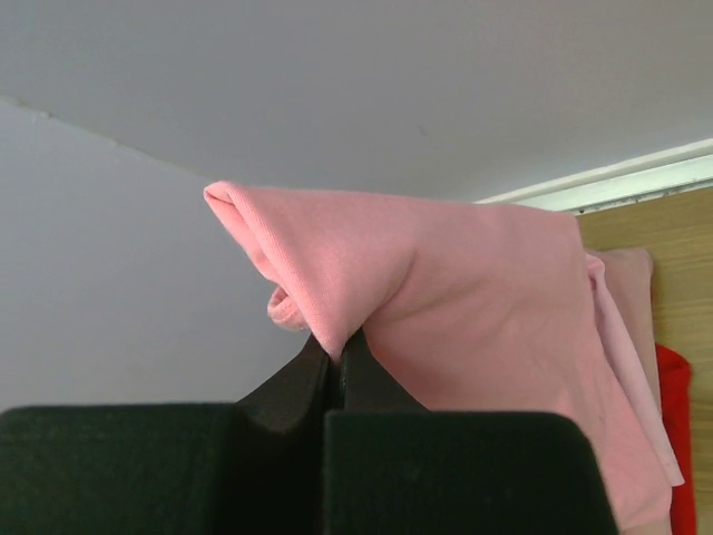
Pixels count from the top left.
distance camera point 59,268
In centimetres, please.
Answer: Close to 34.6 centimetres.
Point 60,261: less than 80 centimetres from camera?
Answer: Yes.
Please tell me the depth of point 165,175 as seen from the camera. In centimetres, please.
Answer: I'd say 42.1 centimetres.
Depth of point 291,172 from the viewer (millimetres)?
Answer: I'd say 434 millimetres.
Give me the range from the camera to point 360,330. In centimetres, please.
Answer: Approximately 12.8 centimetres.
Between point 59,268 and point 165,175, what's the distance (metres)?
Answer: They're about 0.129 metres apart.
